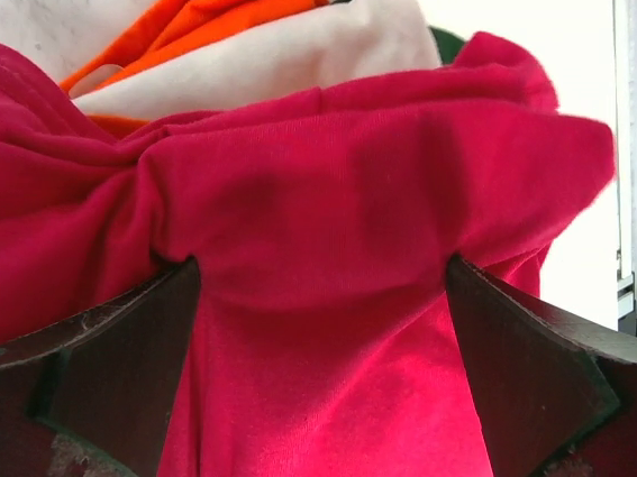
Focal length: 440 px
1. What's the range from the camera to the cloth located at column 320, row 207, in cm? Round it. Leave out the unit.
14
